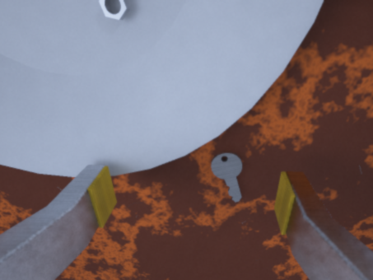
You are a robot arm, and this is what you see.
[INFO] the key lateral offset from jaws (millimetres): right by 18
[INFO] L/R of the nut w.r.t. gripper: left
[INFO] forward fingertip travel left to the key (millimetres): 22
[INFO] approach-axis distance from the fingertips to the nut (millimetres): 17
